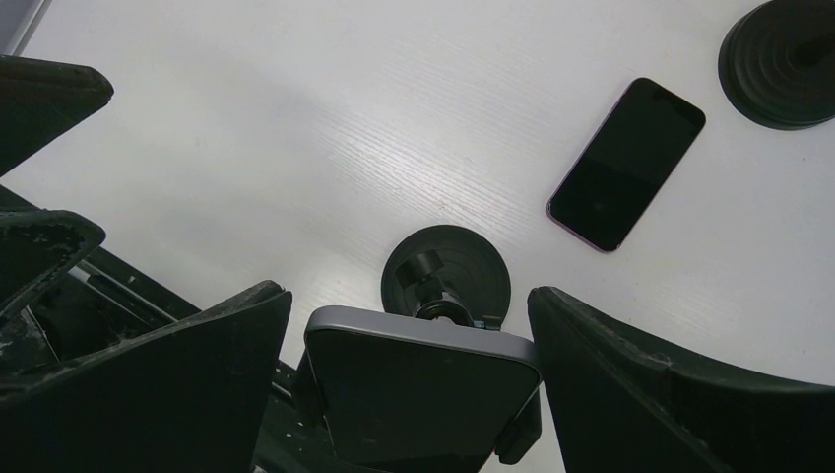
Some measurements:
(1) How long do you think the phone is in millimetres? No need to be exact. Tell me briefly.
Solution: Somewhere around 146 mm.
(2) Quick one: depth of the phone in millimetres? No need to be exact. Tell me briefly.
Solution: 362 mm or so.
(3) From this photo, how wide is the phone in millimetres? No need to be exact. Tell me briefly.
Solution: Somewhere near 70 mm.
